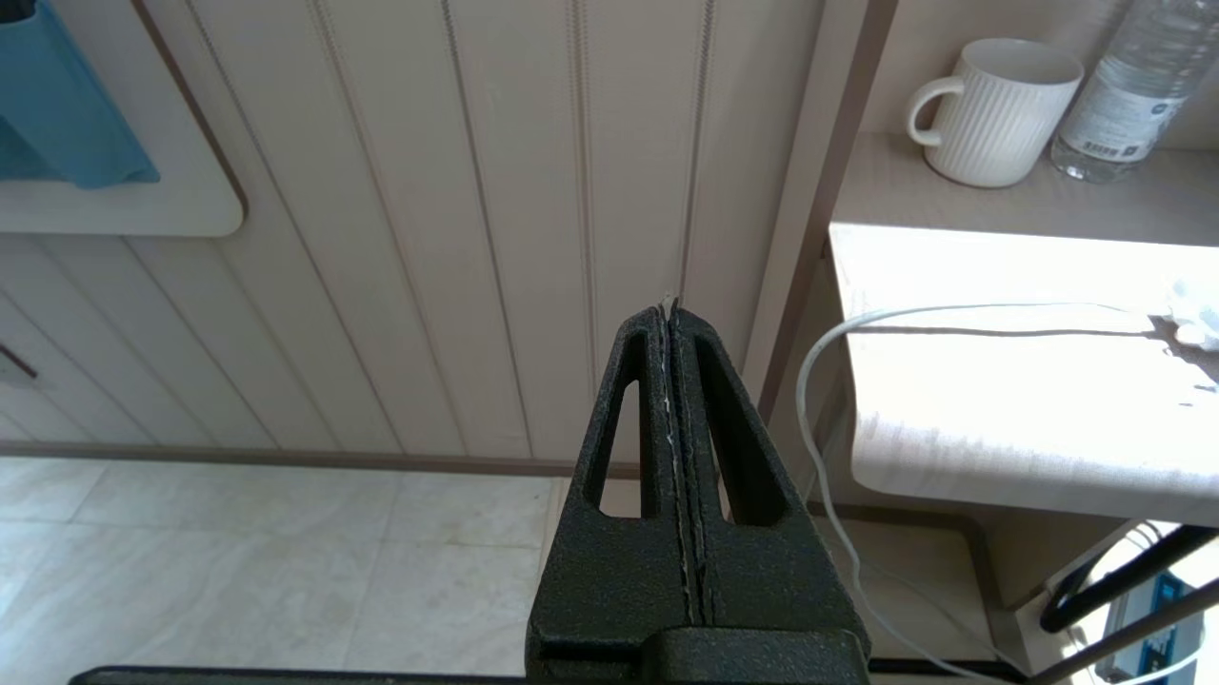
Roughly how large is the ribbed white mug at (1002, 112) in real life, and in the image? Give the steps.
True size: about 10.2 cm
Endpoints: (941, 78), (1048, 138)
Apparent size = sqrt((1048 - 941)^2 + (138 - 78)^2) = 123 px
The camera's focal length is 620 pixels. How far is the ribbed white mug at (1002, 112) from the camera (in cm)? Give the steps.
Depth = focal length * true size / apparent size = 620 * 10.2 / 123 = 51.4 cm
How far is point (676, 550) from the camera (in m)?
0.08
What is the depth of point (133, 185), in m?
0.73
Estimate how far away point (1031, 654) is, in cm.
97.8
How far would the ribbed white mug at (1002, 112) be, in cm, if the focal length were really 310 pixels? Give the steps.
Depth = focal length * true size / apparent size = 310 * 10.2 / 123 = 25.7 cm
